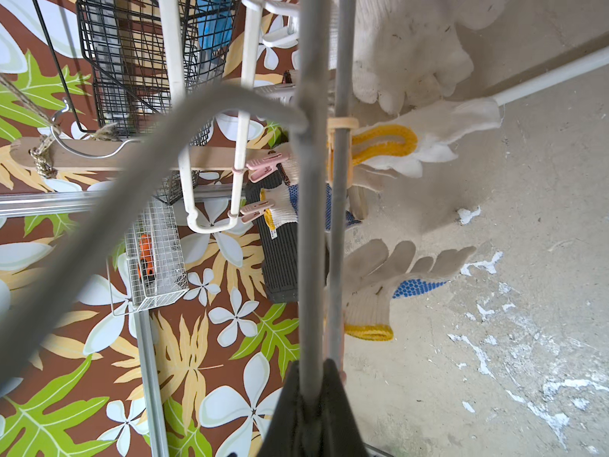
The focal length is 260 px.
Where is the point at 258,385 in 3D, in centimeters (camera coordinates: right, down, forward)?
(-12.7, 40.9, 71.7)

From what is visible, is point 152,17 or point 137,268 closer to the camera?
point 152,17

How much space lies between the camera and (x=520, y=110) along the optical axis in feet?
0.94

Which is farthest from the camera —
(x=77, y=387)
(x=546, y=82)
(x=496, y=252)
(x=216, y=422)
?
(x=216, y=422)

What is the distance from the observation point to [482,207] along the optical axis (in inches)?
13.11

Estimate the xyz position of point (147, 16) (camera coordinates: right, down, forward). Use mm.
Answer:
(-200, -252, 330)

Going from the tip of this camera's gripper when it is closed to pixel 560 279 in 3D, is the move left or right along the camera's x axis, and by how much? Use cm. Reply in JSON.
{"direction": "right", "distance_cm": 28.2}

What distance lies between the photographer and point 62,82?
0.40 metres

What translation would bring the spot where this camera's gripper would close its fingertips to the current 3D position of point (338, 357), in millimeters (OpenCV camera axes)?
(15, 11, 36)

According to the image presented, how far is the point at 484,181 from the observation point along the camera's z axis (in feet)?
1.07

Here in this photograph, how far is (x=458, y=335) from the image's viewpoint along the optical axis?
384mm

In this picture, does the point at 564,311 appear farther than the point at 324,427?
Yes

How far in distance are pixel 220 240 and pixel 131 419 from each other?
0.45 m

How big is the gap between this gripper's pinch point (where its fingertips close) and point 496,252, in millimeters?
339

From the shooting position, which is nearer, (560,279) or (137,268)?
(560,279)

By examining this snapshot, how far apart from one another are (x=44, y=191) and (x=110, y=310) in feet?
0.99

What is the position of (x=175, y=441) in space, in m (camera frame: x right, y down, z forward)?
(-0.298, 0.460, 0.598)

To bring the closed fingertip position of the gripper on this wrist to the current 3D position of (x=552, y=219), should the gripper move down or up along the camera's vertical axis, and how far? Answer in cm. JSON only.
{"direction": "up", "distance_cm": 6.0}

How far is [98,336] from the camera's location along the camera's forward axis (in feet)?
1.96

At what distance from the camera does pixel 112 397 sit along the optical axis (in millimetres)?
574

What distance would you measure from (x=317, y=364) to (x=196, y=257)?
75.8 cm

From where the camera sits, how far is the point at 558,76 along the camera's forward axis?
0.26 m

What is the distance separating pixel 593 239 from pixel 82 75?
2.249 ft

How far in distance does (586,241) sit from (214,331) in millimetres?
748

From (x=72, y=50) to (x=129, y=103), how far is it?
3.57 inches

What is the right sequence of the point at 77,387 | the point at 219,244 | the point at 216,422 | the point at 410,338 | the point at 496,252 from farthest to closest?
the point at 219,244, the point at 216,422, the point at 77,387, the point at 410,338, the point at 496,252

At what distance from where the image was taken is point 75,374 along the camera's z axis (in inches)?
22.02
